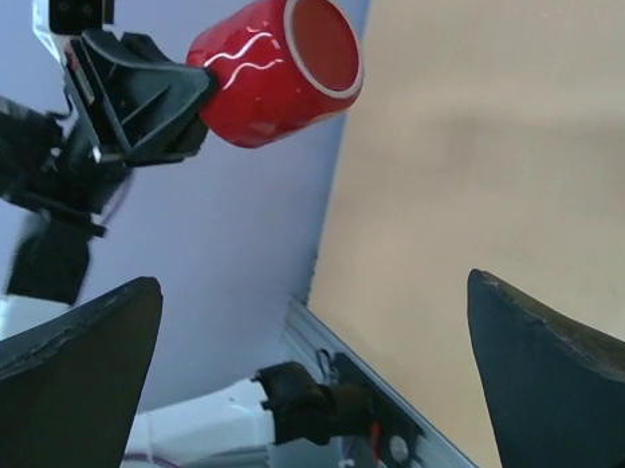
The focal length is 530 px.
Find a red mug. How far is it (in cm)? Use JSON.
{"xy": [282, 58], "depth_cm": 30.2}
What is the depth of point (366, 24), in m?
0.816
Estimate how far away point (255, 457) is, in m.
0.922
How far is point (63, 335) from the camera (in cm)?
10.0
